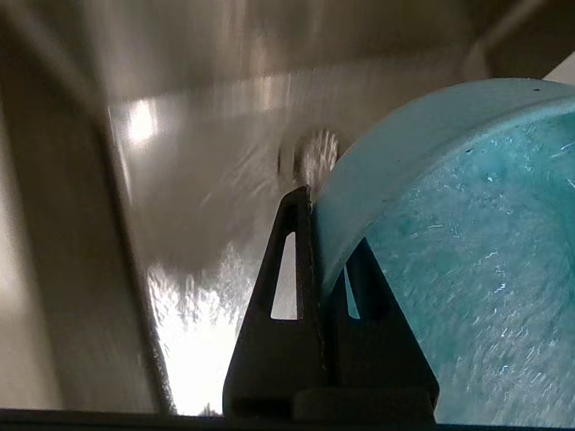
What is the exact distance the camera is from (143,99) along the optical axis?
428 mm

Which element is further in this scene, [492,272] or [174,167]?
[174,167]

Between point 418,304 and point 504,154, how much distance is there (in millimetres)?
65

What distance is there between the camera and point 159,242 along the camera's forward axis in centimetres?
42.2

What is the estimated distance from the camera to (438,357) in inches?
6.19

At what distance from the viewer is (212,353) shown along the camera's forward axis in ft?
1.360

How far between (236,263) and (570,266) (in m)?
0.325

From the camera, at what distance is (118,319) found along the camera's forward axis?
342mm

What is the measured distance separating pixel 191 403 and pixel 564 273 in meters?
0.366

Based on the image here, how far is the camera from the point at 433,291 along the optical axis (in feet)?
0.525

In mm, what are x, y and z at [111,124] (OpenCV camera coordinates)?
(-194, -100, 424)

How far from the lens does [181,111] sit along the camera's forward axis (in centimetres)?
43.9

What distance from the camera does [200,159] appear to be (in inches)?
17.40

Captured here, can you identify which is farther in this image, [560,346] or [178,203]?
[178,203]

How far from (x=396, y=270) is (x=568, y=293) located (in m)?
0.067

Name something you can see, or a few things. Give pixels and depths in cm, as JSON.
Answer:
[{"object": "bowl", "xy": [489, 239], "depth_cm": 15.8}]

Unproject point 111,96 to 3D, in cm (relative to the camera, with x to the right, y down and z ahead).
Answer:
(-18.8, -12.7, 40.9)
